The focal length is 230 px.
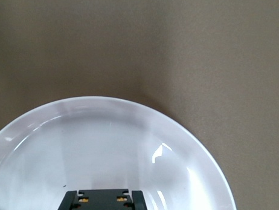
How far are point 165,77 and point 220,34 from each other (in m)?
0.046

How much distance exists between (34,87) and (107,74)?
0.174ft

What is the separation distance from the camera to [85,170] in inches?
6.23

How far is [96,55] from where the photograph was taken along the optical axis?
16.1cm

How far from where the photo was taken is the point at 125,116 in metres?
0.154

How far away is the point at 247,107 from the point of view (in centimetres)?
16.6

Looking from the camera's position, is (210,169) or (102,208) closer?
(102,208)

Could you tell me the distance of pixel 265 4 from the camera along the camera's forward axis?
16.5 centimetres

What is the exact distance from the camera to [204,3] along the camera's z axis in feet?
0.536

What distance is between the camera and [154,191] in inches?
6.29

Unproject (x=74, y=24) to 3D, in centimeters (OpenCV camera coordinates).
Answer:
(-4.5, -5.5, 16.0)

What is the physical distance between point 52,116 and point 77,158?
34mm

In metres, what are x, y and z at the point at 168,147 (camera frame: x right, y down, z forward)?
(0.019, 0.028, 0.157)

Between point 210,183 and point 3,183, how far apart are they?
0.144 metres

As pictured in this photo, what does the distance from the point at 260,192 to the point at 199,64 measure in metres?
0.099

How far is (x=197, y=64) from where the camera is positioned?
16.4 centimetres

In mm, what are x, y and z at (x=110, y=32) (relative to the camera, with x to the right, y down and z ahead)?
(-20, -49, 161)

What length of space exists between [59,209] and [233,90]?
0.442 ft

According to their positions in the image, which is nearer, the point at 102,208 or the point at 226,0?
the point at 102,208

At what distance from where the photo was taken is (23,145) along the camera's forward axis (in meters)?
0.155

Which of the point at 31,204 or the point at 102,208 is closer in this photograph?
the point at 102,208
